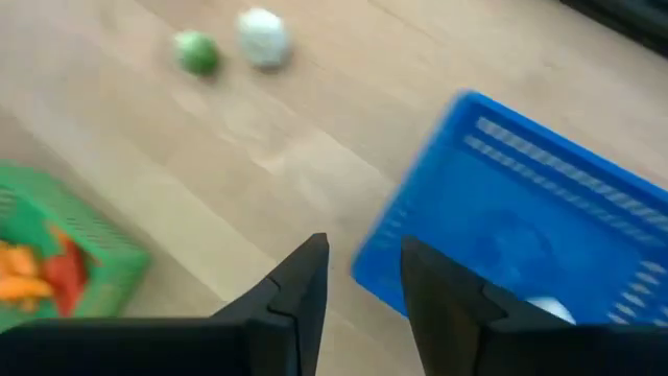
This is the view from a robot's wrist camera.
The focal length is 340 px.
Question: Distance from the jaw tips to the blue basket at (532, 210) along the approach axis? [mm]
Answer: ~95 mm

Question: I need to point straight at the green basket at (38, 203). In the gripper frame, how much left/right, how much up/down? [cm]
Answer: left: 20.3 cm, then down: 2.8 cm

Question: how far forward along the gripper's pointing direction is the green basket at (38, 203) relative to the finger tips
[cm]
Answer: ~10.3 cm

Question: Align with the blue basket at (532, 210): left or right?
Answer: right

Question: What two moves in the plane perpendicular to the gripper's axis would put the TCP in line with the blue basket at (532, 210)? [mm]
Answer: right: 110 mm, then down: 29 mm

